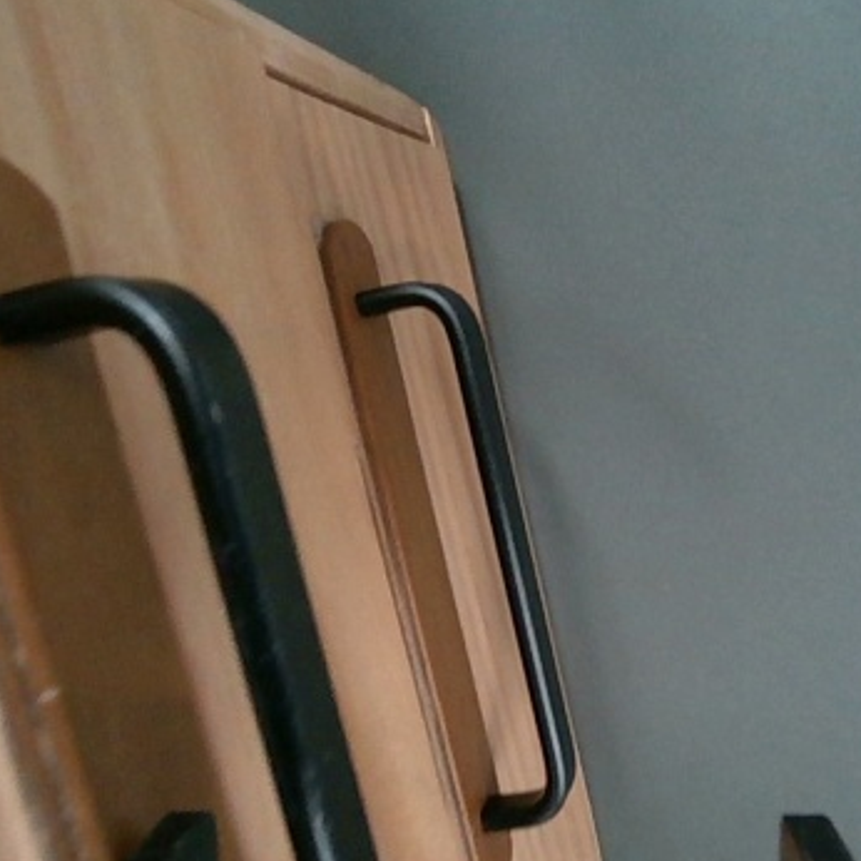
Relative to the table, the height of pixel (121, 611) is 264 mm.
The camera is 395 mm above the table.
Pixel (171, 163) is 209 mm above the table.
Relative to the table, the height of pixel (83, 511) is 266 mm.
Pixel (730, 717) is 0 mm above the table.
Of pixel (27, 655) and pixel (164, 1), pixel (164, 1) is lower.
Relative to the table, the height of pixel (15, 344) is 272 mm.
